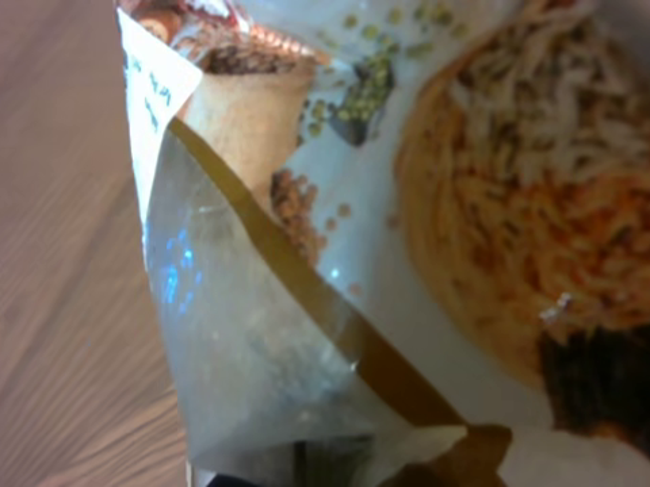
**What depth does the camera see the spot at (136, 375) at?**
32.3 cm.

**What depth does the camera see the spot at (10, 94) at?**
28.0 cm.

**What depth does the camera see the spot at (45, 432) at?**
37.7 cm.

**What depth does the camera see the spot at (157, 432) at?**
33.5 cm.

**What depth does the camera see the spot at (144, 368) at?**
31.8 cm.

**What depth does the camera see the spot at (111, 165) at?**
27.3 cm.

